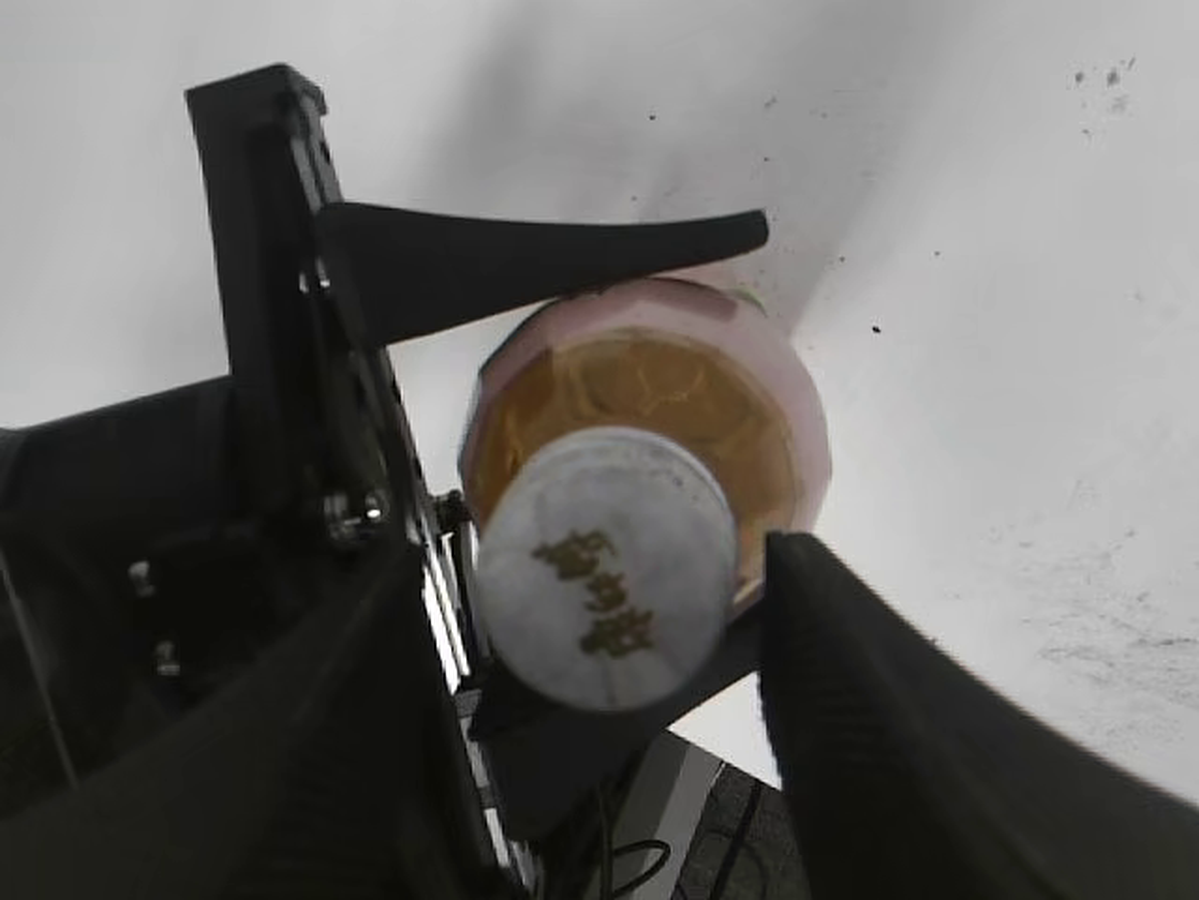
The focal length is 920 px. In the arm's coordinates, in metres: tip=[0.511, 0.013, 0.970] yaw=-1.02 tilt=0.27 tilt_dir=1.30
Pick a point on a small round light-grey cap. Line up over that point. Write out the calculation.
Small round light-grey cap: at (604, 561)
Going straight down, the gripper lands at: (691, 365)
Gap right in the image ≈ 0.006 m (as if seen from straight overhead; perspective puts the point's pixel left of the landing spot)
Gap up in the image ≈ 0.020 m (as if seen from straight overhead; perspective puts the point's pixel below the landing spot)
Image right, in the arm's axes = (cos(yaw), sin(yaw)) = (cos(-1.02), sin(-1.02)) = (0.523, -0.852)
Image up, in the arm's axes = (-sin(yaw), cos(yaw)) = (0.852, 0.523)
Move = gap right × image right + gap up × image up = 0.006 × (0.523, -0.852) + 0.020 × (0.852, 0.523) = (0.020, 0.005) m
Goal = tip + move = (0.511, 0.013) + (0.020, 0.005) = (0.531, 0.018) m
Distance to move = √(0.020² + 0.005²) = 0.021 m
Lined up already (within 0.02 m)? 0.021 ≥ 0.02, so no
